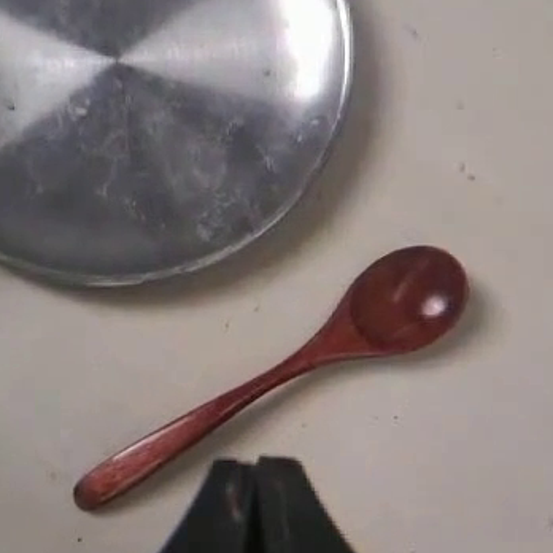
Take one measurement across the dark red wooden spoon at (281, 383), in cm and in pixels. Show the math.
True size: about 17.4 cm
Edge pixels: (92, 510), (459, 265)
Apparent size = sqrt((459 - 92)^2 + (510 - 265)^2) = 441 px
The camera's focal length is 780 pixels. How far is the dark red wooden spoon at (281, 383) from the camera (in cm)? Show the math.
Depth = focal length * true size / apparent size = 780 * 17.4 / 441 = 30.8 cm
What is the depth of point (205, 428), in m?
0.306
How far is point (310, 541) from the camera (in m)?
0.090
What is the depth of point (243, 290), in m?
0.327
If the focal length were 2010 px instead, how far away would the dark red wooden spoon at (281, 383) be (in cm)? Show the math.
Depth = focal length * true size / apparent size = 2010 * 17.4 / 441 = 79.3 cm
